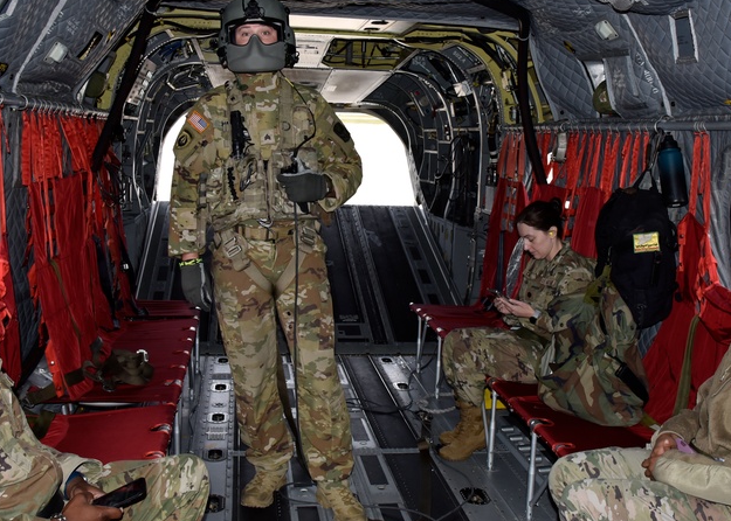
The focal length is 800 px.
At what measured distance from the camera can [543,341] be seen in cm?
518

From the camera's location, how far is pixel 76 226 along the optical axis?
5.73 metres

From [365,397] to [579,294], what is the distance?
2674mm

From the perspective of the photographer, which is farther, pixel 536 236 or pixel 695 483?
pixel 536 236

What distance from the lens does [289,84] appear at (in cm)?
439

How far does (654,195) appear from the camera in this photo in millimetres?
4651

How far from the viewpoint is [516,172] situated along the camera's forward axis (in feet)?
25.1

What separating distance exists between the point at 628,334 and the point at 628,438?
55 cm

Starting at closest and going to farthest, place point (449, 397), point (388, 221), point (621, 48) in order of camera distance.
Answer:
point (621, 48), point (449, 397), point (388, 221)

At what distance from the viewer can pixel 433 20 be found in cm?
609

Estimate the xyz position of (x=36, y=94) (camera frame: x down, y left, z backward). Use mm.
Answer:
(-1070, 2099, -5234)

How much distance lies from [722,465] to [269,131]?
270 cm

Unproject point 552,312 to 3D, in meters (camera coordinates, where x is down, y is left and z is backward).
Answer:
(0.30, -1.09, -4.64)

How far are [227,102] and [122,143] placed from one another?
505 centimetres

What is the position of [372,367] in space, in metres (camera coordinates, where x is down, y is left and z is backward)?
(1.01, -0.07, -7.66)

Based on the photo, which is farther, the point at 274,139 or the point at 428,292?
the point at 428,292

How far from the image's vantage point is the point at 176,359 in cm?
552

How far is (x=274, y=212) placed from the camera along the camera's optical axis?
4.28 metres

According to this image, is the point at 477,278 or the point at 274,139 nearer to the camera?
the point at 274,139

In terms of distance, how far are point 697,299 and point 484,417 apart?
163 cm

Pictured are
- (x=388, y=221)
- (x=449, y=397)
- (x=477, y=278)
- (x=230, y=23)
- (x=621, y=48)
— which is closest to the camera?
(x=230, y=23)

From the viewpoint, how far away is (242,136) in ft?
14.0

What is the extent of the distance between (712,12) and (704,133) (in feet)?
2.88
